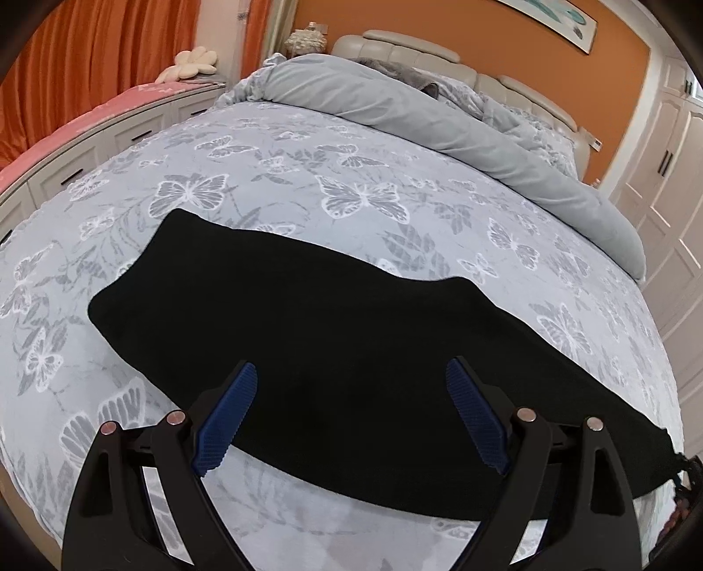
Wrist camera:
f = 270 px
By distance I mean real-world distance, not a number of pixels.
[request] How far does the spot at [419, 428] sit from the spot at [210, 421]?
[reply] 16.4 cm
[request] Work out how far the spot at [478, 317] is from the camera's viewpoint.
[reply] 26.6 cm
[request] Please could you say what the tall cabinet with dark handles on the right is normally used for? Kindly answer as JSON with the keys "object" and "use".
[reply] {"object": "tall cabinet", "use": "storing clothes and other belongings"}
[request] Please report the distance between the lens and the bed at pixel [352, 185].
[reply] 43.9 cm
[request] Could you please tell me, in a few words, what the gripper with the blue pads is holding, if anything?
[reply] Nothing; its jaws are open.
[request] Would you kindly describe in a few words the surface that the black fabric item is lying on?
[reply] A bed with butterfly-patterned bedding.
